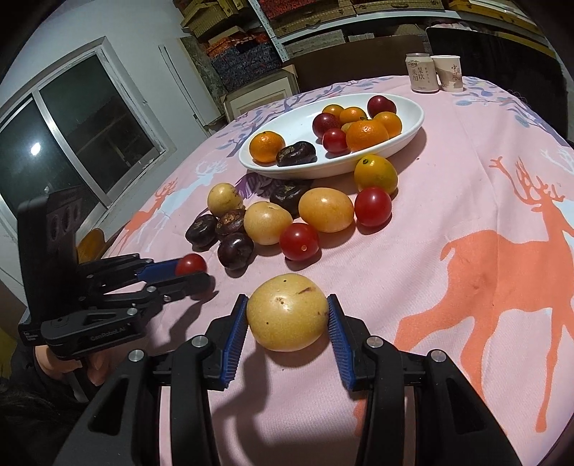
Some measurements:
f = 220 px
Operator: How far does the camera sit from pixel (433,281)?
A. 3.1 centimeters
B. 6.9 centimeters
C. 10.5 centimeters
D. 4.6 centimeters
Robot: C
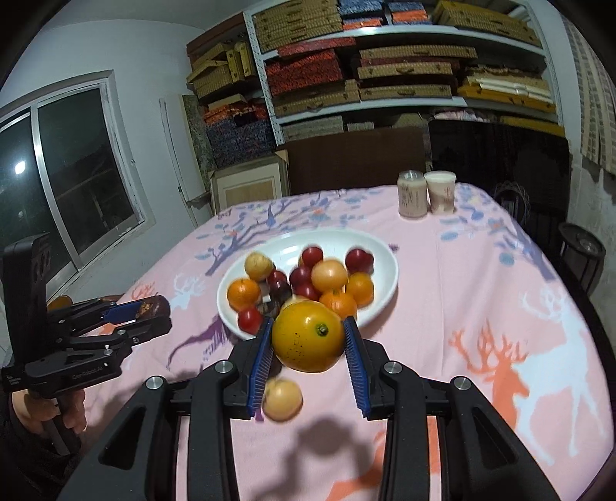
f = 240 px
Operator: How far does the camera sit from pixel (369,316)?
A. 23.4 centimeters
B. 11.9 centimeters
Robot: A
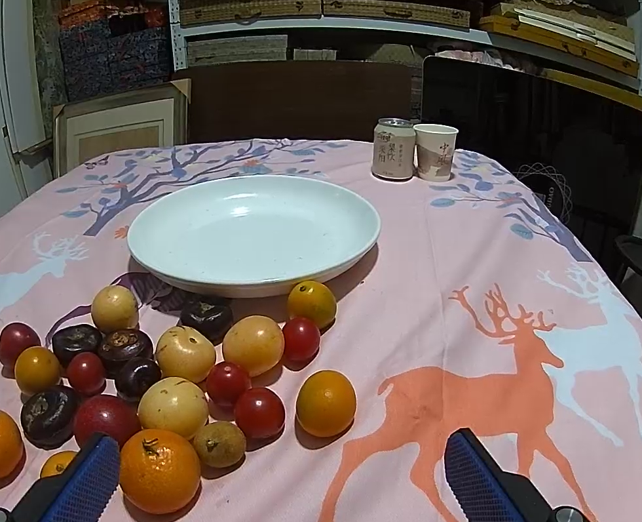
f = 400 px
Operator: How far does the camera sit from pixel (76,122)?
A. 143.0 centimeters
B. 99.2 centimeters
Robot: A
